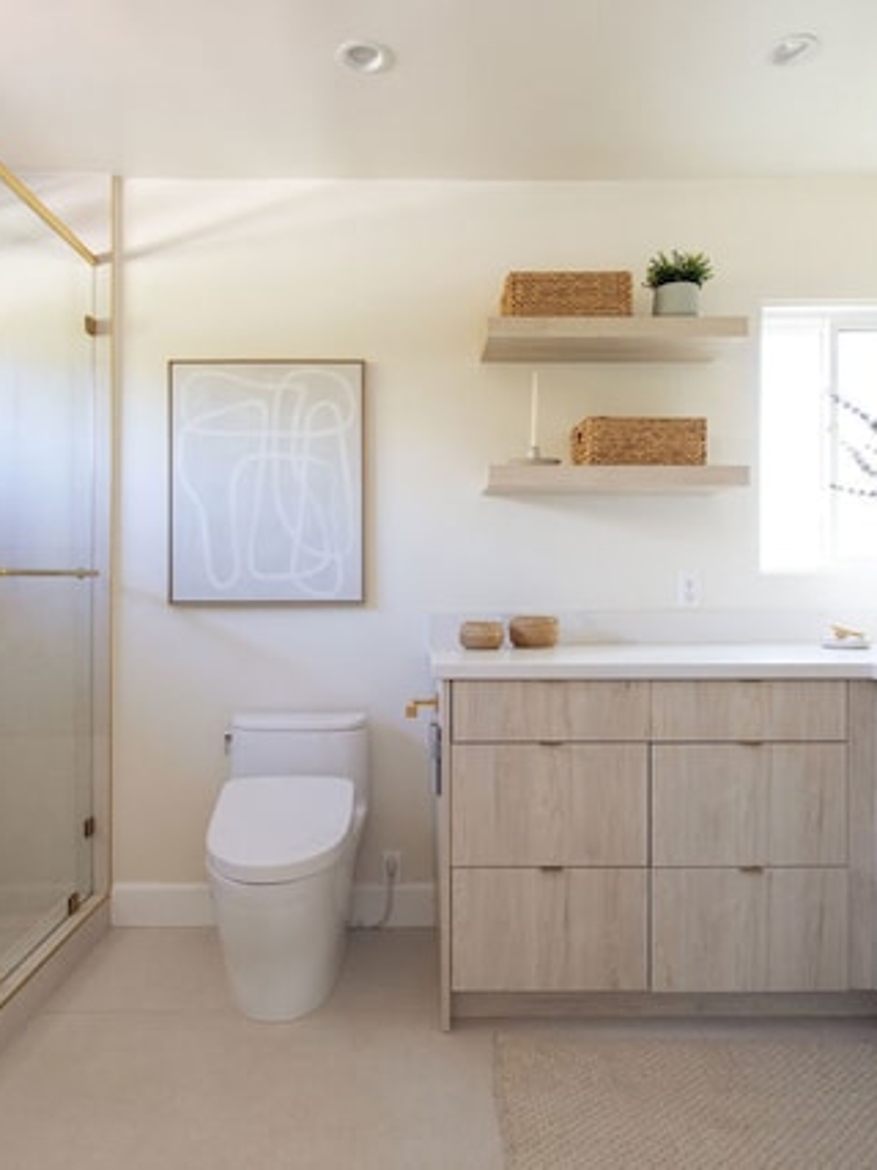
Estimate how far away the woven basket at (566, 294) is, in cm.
214.6
